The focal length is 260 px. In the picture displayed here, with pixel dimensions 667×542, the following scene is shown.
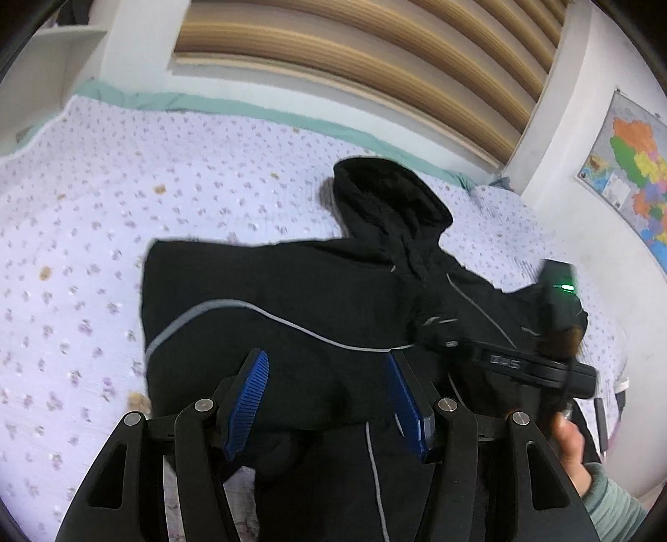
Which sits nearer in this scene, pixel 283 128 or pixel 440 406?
pixel 440 406

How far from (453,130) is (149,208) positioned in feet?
3.371

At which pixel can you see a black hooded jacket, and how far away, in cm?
(291, 301), 25.5 cm

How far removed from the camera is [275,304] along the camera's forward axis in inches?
9.57

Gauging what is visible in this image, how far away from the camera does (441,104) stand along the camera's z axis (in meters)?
0.757

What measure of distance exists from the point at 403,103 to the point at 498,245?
1.913ft

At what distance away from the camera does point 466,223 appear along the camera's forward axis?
0.742 m

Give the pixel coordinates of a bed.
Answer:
(82, 217)

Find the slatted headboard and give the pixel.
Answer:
[355,53]

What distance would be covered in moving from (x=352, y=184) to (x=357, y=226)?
0.094 metres

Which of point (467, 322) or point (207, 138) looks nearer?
point (467, 322)

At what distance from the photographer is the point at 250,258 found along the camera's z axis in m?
0.271

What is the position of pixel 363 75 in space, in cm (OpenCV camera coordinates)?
(9.9, -63.4, 66.3)

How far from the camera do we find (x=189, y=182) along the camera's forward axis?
0.366 m

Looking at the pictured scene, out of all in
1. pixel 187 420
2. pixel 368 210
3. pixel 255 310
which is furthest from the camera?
pixel 368 210

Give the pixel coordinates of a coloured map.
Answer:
(631,175)

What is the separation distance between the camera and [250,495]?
0.127m

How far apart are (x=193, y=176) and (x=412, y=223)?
0.430 m

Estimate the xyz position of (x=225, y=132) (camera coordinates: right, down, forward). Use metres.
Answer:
(-0.269, -0.353, 0.546)

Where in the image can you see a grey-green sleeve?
[615,506]

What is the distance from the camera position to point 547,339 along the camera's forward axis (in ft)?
0.517

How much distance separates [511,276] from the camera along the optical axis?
0.610 metres
